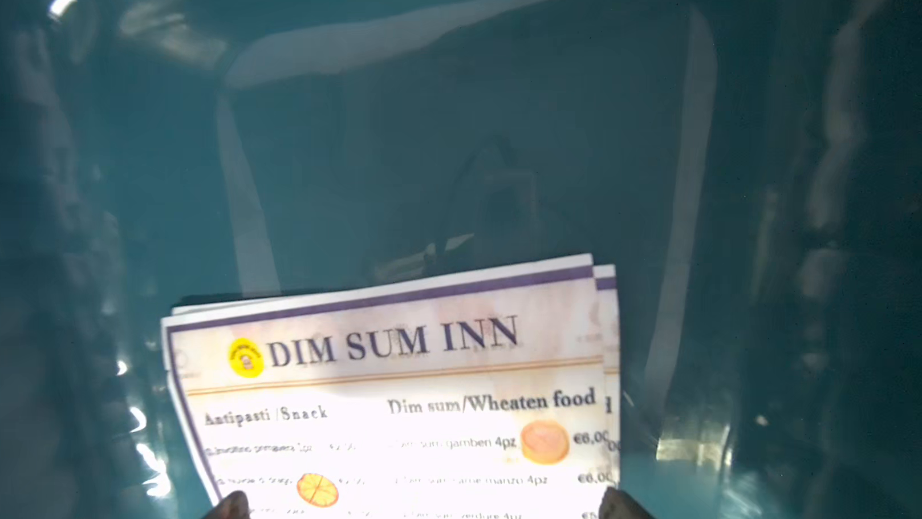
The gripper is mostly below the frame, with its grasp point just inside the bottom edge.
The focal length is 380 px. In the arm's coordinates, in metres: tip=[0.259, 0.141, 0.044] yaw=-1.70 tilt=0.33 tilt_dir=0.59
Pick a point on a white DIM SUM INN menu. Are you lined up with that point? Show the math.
White DIM SUM INN menu: at (406, 415)
Going straight down, the gripper lands at: (444, 448)
Offset right in the picture ≈ -0.012 m
Offset up in the picture ≈ 0.009 m
Picture right, in the arm's axes = (cos(yaw), sin(yaw)) = (cos(-1.70), sin(-1.70)) = (-0.129, -0.992)
Picture up, in the arm's axes = (-sin(yaw), cos(yaw)) = (0.992, -0.129)
Move = offset right × picture right + offset up × picture up = -0.012 × (-0.129, -0.992) + 0.009 × (0.992, -0.129) = (0.010, 0.011) m
Goal = tip + move = (0.259, 0.141) + (0.010, 0.011) = (0.269, 0.152) m
Distance to move = √(0.010² + 0.011²) = 0.015 m
Lined up (within 0.02 m)? 0.015 < 0.02, so yes
